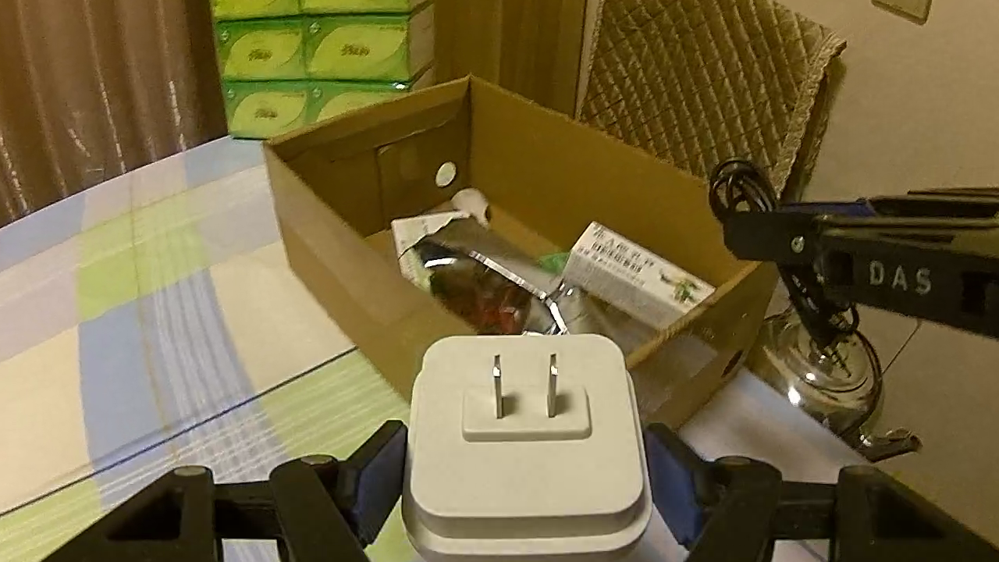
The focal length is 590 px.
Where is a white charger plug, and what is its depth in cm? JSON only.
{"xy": [528, 444], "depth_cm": 13.2}
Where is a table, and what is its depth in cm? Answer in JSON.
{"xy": [111, 327], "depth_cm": 42.3}
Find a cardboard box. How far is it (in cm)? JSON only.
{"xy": [337, 257], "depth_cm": 36.8}
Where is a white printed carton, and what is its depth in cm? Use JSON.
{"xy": [641, 276], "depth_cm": 39.8}
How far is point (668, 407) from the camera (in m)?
0.34
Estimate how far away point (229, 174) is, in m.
0.62
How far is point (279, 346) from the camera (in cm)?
43.0
